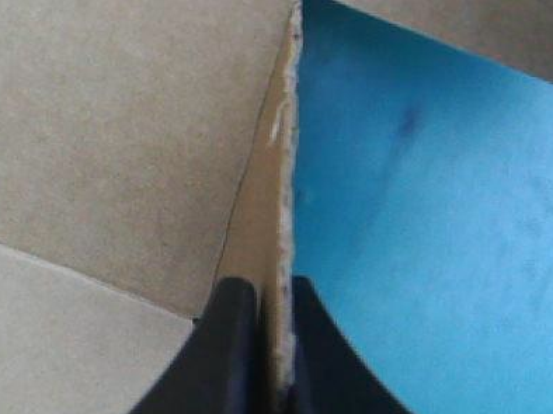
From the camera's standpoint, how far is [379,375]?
21.4cm

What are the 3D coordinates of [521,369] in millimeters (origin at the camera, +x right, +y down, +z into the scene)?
(72, 47, 213)

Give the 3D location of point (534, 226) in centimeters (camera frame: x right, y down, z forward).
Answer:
(7.4, 0.5, 20.6)

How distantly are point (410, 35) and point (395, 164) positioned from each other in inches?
1.47

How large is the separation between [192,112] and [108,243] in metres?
0.047

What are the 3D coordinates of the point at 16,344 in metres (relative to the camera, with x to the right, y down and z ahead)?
(-0.079, 0.041, 0.212)

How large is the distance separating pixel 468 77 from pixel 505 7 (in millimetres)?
22

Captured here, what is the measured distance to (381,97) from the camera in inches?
7.86

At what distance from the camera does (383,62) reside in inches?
7.79

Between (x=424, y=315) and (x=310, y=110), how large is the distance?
0.069 metres

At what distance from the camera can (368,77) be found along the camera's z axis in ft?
0.652

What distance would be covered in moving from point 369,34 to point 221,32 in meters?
0.043

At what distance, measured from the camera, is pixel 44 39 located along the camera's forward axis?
7.79 inches

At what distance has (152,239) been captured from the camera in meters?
0.208

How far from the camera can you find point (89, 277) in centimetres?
20.9

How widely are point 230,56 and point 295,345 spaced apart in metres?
0.121

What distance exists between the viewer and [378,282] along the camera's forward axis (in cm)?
20.9

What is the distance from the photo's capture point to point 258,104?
201mm
